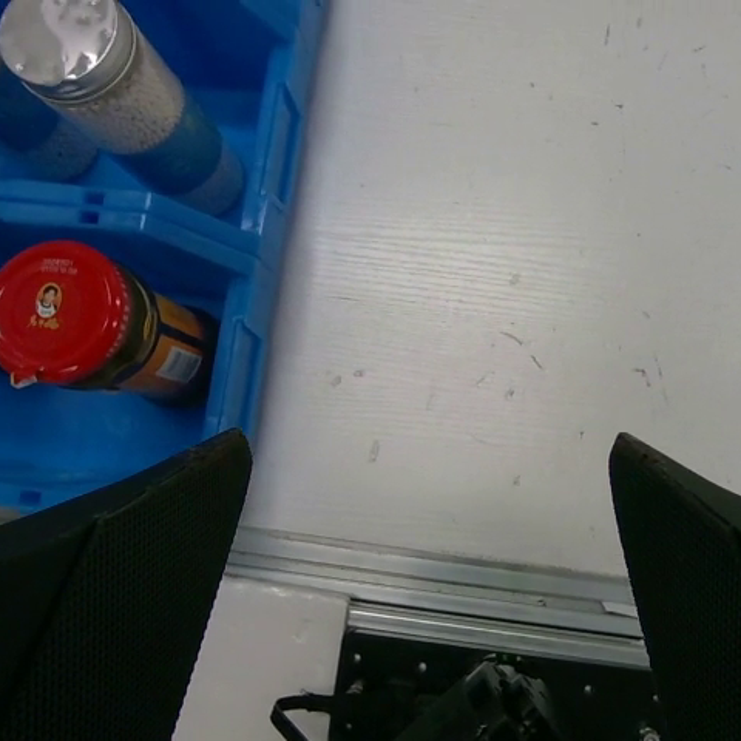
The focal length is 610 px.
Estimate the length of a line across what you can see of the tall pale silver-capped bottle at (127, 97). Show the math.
Real size ≈ 5.1 cm
Opposite edges: (89, 135), (163, 62)
Size in pixels = √((163 − 89)² + (135 − 62)²) = 104 px
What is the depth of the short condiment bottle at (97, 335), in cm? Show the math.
Real size ≈ 6.0 cm
Opposite edges: (92, 388), (106, 256)
Size in pixels = √((106 − 92)² + (388 − 256)²) = 133 px
Distance = focal length × real size / size in pixels = 610 × 6.0 / 133 = 27.5 cm
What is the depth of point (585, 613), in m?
0.369
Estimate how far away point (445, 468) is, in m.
0.382
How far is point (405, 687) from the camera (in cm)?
36.2
